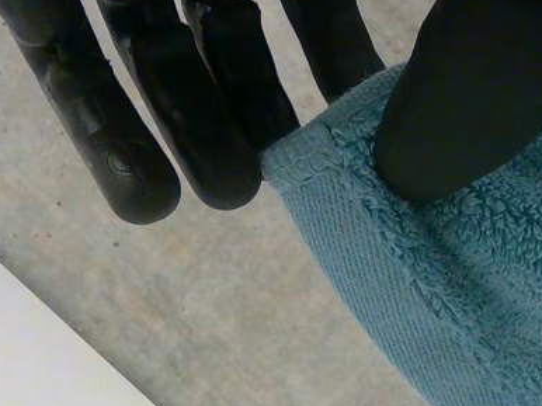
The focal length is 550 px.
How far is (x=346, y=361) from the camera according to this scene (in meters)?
0.719

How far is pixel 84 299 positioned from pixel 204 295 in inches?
6.24

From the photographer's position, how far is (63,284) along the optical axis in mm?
734

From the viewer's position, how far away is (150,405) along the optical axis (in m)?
0.709

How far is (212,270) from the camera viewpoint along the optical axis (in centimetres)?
72.5

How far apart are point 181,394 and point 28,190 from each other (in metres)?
0.336

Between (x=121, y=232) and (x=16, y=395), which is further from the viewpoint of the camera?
(x=121, y=232)

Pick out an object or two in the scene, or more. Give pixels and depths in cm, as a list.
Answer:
- floor (191, 294): 72.7 cm

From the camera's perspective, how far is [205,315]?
28.59 inches

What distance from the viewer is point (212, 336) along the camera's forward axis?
726 mm

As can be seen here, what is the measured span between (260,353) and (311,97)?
0.341 m

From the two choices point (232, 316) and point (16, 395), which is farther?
point (232, 316)

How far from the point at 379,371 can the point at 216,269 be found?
0.831 feet

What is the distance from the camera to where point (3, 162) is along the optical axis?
0.735 metres

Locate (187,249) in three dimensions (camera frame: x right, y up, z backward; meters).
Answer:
(-0.109, -0.061, -0.726)

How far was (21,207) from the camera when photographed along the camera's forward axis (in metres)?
0.735

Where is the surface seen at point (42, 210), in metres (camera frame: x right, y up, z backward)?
(-0.300, -0.009, -0.734)
